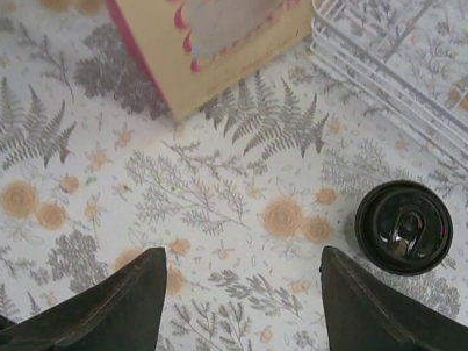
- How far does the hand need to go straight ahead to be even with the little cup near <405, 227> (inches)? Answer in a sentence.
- The remaining forward travel before the fingers are even with the little cup near <405, 227> is 6.5 in.
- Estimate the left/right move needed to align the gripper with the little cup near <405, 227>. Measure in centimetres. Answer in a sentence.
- Laterally, the little cup near <405, 227> lies away from the gripper tips by 14.4 cm to the right.
